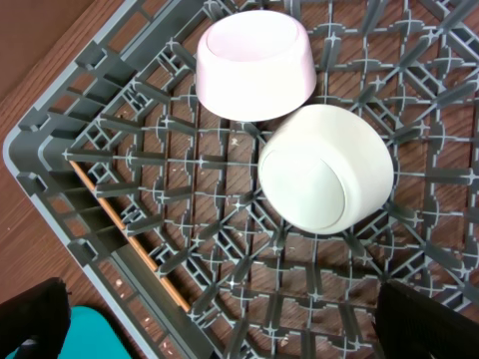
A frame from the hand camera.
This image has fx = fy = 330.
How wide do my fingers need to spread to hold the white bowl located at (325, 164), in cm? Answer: 10.8 centimeters.
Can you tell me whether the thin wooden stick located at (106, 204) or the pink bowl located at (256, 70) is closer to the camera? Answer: The pink bowl.
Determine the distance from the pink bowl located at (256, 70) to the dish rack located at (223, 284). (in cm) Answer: 25.1 centimeters.
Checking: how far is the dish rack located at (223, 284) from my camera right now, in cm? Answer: 38.9 centimeters.
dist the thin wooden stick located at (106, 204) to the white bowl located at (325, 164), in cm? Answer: 27.7 centimeters.
